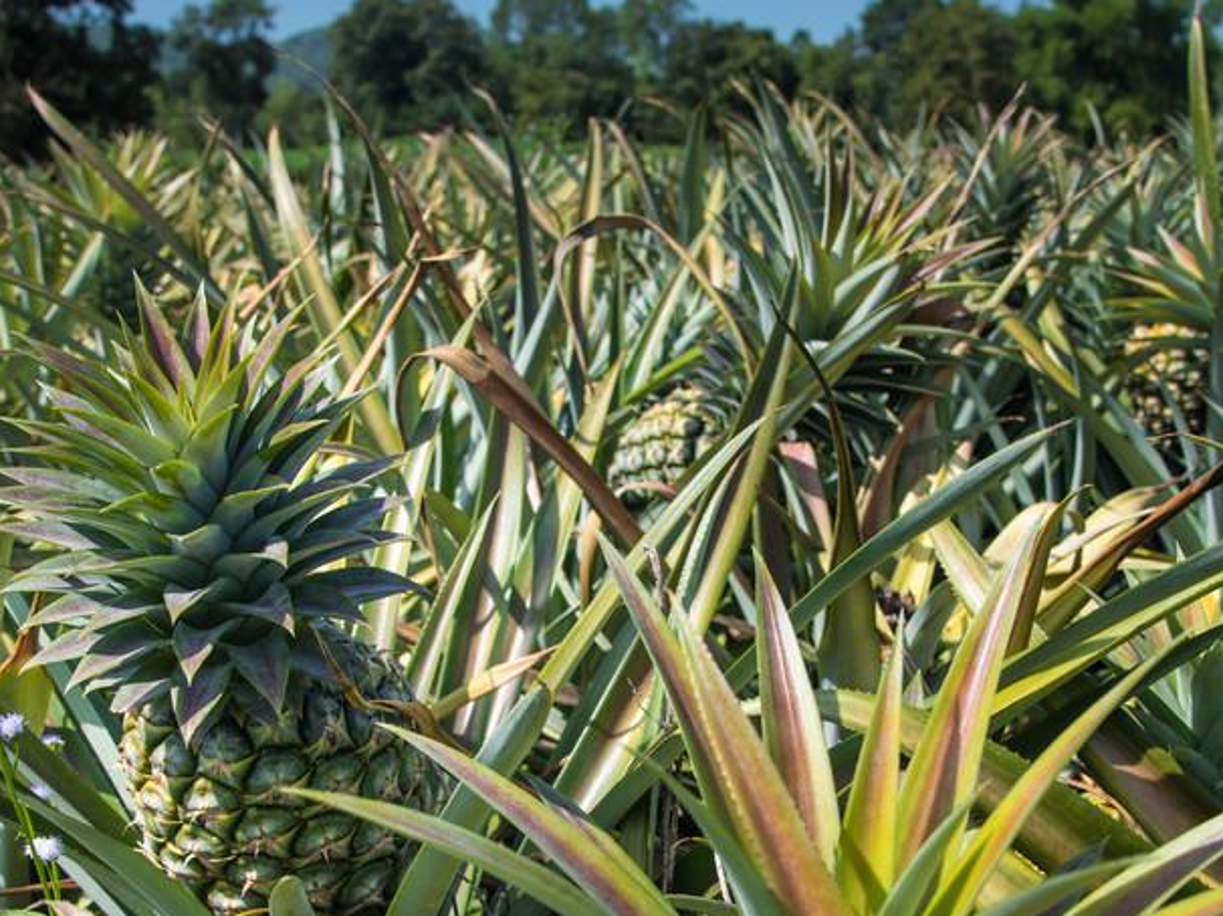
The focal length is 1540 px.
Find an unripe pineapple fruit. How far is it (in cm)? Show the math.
Position in the image: (225, 614)
Endpoints: (138, 293), (317, 904)
Apparent span = sqrt((317 - 138)^2 + (904 - 293)^2) = 637 px
Real span ≈ 30.0 cm
Distance = focal length * real span / apparent span = 1540 * 30.0 / 637 = 72.5 cm
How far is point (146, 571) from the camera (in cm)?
71.8
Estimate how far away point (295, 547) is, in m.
0.724
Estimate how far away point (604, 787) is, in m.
0.742
